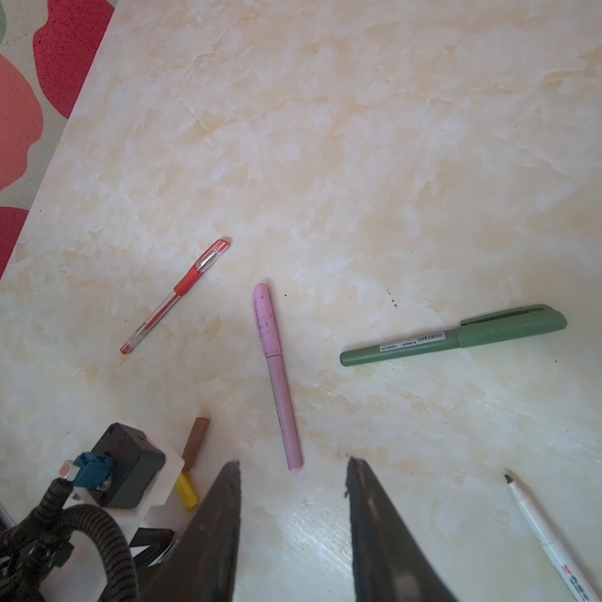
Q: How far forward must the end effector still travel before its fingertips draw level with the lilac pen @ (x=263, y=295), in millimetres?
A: about 186 mm
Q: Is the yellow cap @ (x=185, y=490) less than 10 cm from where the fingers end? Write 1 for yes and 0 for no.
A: 0
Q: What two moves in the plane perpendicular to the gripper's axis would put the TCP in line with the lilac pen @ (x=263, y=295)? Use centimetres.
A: left: 2.2 cm / down: 4.5 cm
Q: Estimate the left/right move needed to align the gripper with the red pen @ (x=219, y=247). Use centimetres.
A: left: 6.6 cm
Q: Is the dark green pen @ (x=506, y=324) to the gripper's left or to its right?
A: right
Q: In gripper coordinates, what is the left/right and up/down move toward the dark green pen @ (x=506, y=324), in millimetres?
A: right: 134 mm / down: 26 mm
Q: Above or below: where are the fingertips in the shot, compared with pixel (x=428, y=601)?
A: above
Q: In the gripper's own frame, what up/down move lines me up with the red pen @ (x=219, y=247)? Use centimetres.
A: down: 2.5 cm
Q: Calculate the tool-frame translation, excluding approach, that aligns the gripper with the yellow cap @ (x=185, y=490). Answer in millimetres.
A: left: 85 mm / down: 176 mm
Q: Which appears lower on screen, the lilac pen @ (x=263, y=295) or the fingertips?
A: the fingertips
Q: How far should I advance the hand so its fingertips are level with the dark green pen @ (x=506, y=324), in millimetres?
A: about 112 mm
